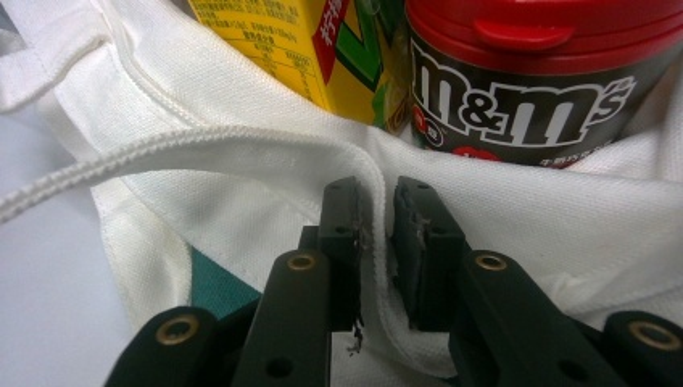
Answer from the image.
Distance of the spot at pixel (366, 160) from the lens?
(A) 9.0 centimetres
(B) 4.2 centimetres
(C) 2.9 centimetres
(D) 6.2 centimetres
A
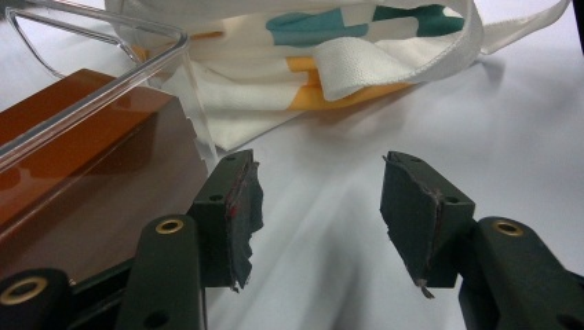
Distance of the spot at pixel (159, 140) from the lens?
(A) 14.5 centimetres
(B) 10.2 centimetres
B
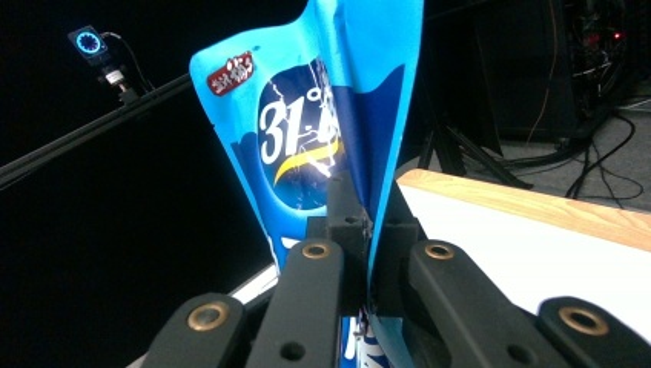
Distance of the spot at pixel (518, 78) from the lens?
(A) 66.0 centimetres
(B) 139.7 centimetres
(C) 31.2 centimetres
B
